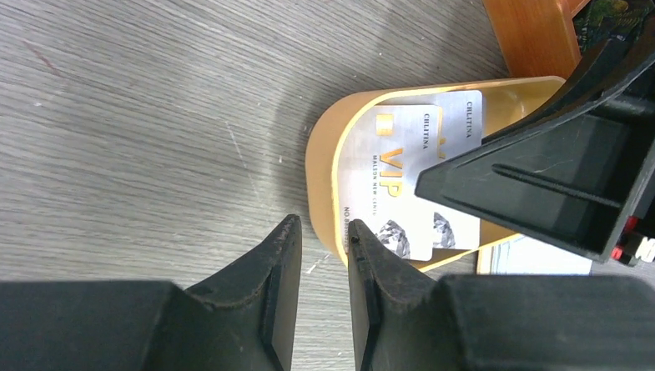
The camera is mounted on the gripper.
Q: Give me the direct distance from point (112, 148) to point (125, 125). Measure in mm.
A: About 12 mm apart.
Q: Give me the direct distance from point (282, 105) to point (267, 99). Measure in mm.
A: About 9 mm apart.
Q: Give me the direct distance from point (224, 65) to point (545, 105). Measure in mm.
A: About 161 mm apart.
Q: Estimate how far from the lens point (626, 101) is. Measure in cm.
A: Approximately 13.8 cm.
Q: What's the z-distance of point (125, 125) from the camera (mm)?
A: About 161 mm.
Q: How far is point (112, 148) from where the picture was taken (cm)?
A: 16.1 cm.
